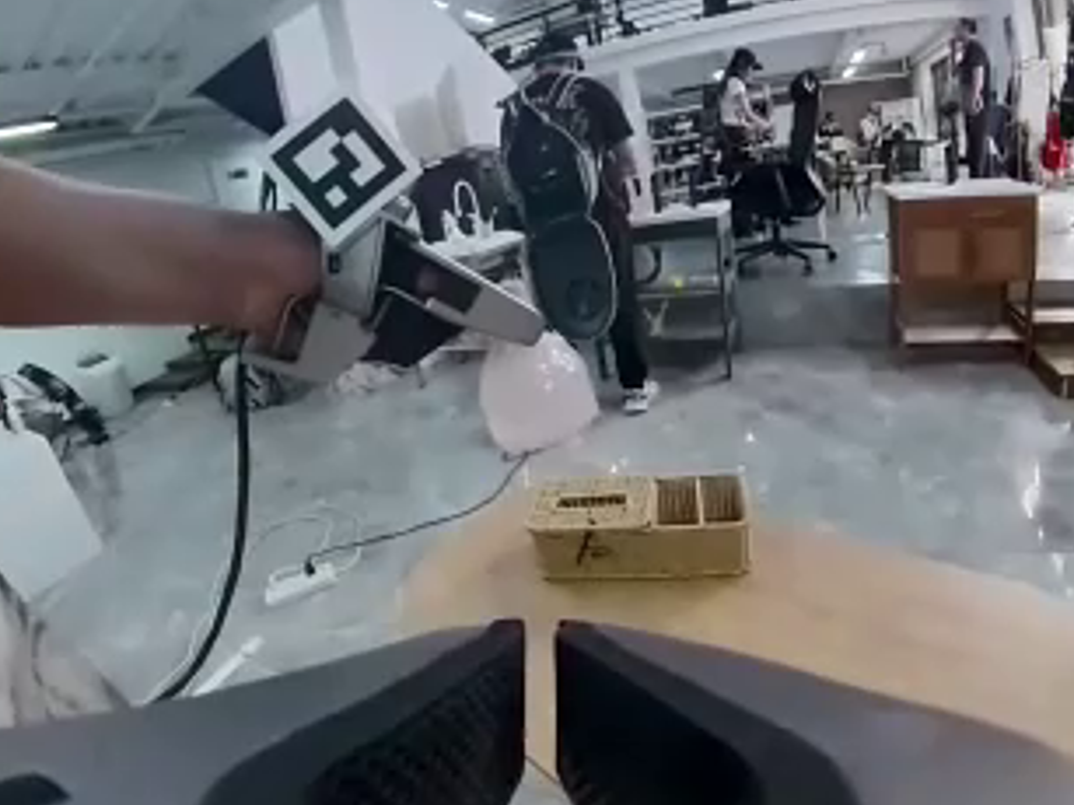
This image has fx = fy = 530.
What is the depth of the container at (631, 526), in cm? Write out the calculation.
Physical size: about 30.8 cm
Edges: (529, 531), (746, 524)
Size in the image = sqrt((746 - 529)^2 + (531 - 524)^2) = 217 px
Depth = focal length * physical size / size in the image = 530 * 30.8 / 217 = 75.2 cm
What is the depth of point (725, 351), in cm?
252.4
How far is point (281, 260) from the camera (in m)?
0.28
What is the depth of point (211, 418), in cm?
375.1
